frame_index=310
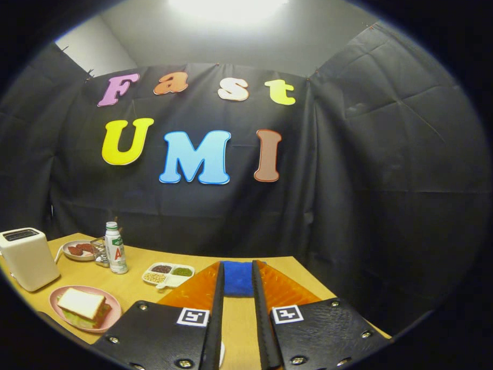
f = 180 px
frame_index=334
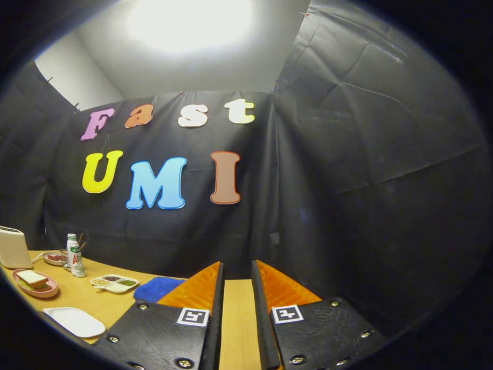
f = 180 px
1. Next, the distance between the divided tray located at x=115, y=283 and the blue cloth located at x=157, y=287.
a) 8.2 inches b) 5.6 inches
a
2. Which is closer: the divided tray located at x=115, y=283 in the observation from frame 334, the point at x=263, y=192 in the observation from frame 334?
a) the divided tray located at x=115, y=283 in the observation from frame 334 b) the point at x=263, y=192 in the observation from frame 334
a
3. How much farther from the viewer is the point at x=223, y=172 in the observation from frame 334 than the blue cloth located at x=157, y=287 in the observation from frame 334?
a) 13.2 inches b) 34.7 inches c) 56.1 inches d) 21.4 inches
d
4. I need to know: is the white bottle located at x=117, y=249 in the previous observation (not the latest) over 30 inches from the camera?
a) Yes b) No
b
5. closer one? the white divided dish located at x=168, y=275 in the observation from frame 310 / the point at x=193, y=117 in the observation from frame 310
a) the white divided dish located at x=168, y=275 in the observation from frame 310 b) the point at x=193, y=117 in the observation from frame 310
a
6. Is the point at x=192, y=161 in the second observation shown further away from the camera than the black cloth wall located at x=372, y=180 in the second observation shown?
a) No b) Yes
b
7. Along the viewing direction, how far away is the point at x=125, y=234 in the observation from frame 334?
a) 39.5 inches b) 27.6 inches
b
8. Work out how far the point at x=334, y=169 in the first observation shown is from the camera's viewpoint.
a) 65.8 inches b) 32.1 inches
b
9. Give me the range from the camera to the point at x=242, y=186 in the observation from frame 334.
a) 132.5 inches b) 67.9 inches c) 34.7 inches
c
